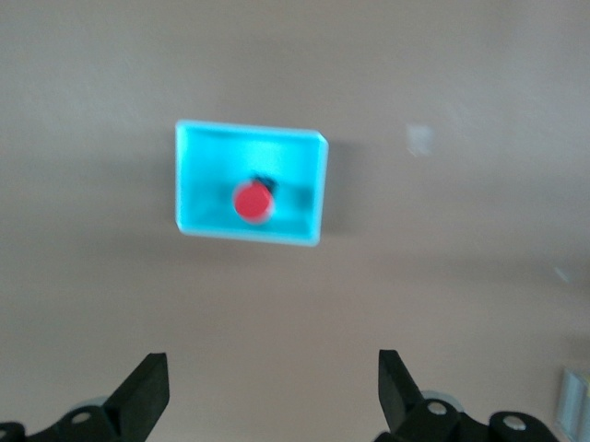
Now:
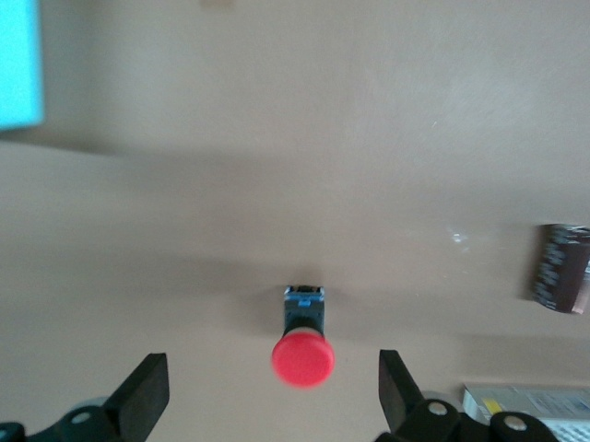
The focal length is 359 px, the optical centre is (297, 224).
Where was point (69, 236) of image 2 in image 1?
[319, 284]
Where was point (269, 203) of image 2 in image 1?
[444, 259]
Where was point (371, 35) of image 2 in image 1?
[509, 162]
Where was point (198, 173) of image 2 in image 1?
[402, 244]
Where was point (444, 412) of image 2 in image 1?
on the gripper
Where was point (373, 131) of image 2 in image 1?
[509, 214]
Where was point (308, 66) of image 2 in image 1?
[471, 181]
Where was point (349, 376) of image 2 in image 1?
[490, 365]
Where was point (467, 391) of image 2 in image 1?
[572, 374]
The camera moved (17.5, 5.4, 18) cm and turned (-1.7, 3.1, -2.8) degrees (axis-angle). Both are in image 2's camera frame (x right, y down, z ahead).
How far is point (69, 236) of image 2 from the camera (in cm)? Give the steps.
Match in image 1: (319, 284)
Lens distortion: small
Corrected for the turn = (319, 284) rotated by (1.7, -3.1, 2.8) degrees = (297, 274)
Disparity in x = 297 − 69 = 228 px
Pixels from centre = 297 − 297 = 0 px
Depth = (focal length × move right − pixels from centre × move ahead) / disparity = (359 × 17.5 − 0 × 18) / 228 = (6282.5 − 0) / 228 = 6282.5 / 228 = 27.6 cm
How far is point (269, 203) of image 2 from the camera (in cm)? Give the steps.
Match in image 1: (444, 259)
Lens distortion: small
Corrected for the turn = (444, 259) rotated by (1.7, -3.1, 2.8) degrees = (420, 254)
Disparity in x = 420 − 269 = 151 px
Pixels from centre = 420 − 297 = 123 px
Depth = (focal length × move right − pixels from centre × move ahead) / disparity = (359 × 17.5 − 123 × 18) / 151 = (6282.5 − 2214) / 151 = 4068.5 / 151 = 26.9 cm
